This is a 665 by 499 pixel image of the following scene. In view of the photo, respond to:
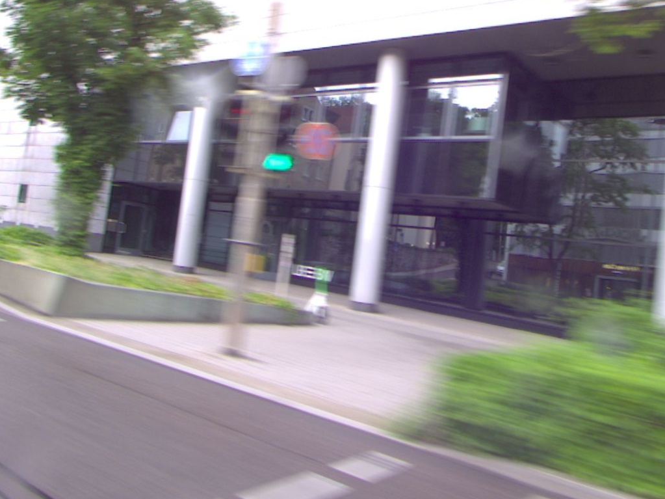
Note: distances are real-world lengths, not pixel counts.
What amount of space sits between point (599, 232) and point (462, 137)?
4.16 meters

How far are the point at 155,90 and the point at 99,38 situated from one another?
9.00 feet

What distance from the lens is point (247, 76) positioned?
739cm

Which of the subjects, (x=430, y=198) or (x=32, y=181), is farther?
(x=32, y=181)

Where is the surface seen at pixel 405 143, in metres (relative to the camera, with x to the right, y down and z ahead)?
(1.97, -2.72, 16.98)

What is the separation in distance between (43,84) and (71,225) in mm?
3227

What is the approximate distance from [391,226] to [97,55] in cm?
985

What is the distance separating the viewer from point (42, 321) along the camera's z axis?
8.15 metres

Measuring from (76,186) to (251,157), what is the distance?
8224 mm

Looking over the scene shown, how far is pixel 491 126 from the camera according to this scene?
15.4m

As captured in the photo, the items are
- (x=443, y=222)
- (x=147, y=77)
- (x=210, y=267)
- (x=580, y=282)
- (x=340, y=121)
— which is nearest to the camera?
(x=147, y=77)

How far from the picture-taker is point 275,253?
75.5 ft

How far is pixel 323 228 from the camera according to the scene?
21.8 m

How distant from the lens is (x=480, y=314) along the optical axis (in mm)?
17526

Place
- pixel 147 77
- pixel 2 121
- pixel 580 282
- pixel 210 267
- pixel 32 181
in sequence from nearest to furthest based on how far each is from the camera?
pixel 147 77 → pixel 580 282 → pixel 210 267 → pixel 32 181 → pixel 2 121

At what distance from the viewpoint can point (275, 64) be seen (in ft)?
24.9

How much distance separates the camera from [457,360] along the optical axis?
1016 cm

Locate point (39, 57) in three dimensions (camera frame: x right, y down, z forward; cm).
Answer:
(-579, -370, 1345)

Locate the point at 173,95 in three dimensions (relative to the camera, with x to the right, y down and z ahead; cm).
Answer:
(-364, -344, 1531)

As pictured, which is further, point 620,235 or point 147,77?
point 620,235

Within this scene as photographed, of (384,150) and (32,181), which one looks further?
(32,181)

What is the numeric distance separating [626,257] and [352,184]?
7550 millimetres

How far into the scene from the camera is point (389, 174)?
1639 cm
